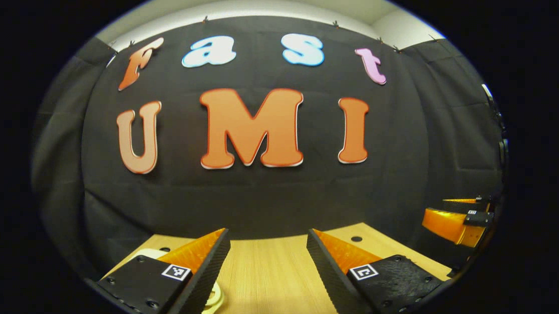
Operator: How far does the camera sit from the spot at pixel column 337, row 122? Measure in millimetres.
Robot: 578 mm
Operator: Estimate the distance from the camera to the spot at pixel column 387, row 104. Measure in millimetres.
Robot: 626 mm
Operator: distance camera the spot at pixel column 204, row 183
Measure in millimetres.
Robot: 515 mm
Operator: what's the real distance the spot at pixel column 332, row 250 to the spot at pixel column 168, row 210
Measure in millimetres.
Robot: 649 mm
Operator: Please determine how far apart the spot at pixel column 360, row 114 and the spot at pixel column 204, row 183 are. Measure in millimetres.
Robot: 685 mm
